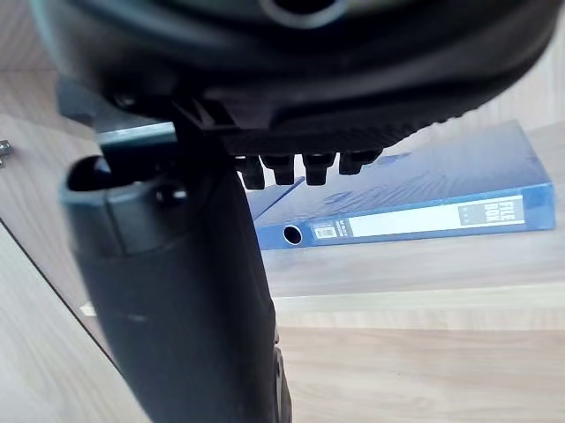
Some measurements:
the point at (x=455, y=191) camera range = 23 cm
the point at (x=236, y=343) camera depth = 6 cm
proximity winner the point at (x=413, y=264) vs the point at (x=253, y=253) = the point at (x=253, y=253)
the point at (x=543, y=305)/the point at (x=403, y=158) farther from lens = the point at (x=403, y=158)
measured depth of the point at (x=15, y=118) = 43 cm
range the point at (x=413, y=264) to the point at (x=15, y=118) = 62 cm
